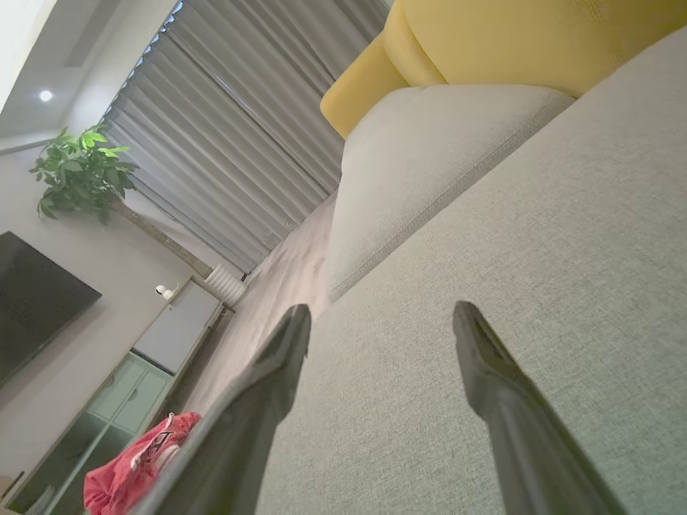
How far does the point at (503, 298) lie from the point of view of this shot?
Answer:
The distance from the camera to the point at (503, 298) is 227 mm.
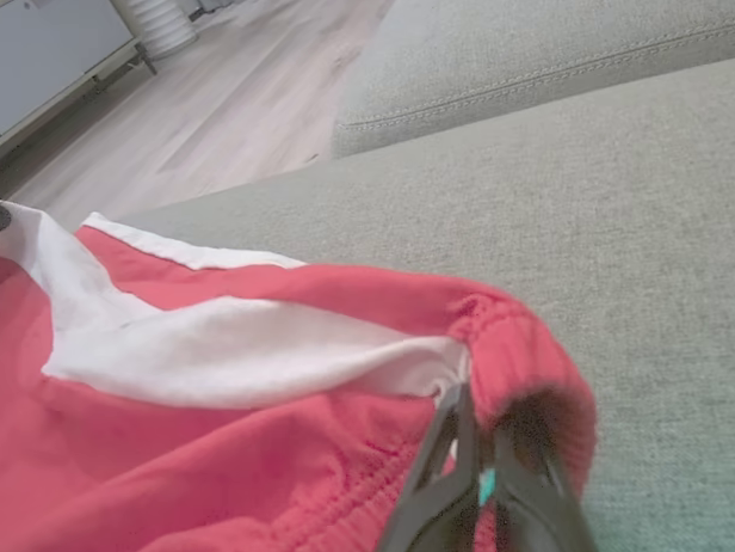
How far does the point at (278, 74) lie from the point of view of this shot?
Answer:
The distance from the camera to the point at (278, 74) is 2173 mm.
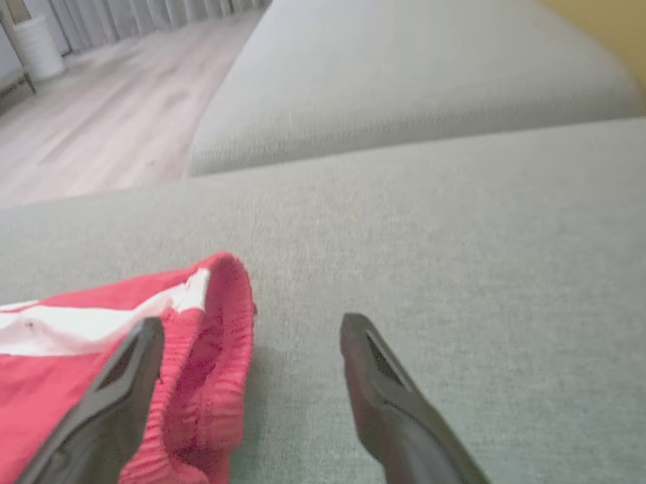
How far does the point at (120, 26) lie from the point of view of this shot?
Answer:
The distance from the camera to the point at (120, 26) is 3495 mm.
